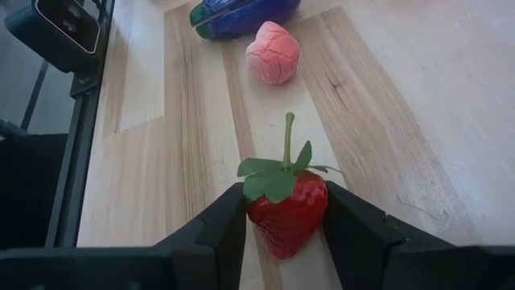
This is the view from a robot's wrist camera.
What's the camera's distance to the red toy strawberry seen at 285,190 (inches)? Answer: 3.6
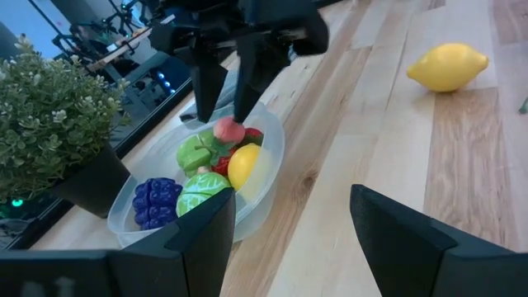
What's the camera's distance to the tupperware seen at 158,165 (inches)? Answer: 14.7
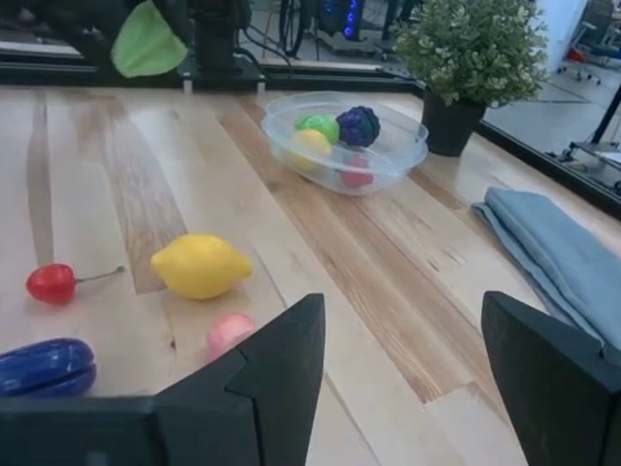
What's the camera's distance to the lemon seen at 201,266 (inches)? Answer: 10.3
